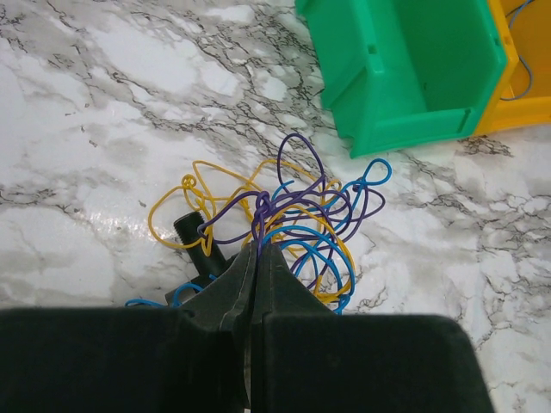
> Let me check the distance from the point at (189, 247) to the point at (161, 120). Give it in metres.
Looks like 0.099 metres.
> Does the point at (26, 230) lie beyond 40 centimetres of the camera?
no
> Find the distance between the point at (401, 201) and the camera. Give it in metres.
It's 0.294 metres away.
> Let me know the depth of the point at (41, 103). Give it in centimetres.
Roughly 22.7 centimetres from the viewpoint.
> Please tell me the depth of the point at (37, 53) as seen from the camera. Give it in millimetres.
Somewhere near 232 millimetres.
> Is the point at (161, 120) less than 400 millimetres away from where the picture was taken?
yes
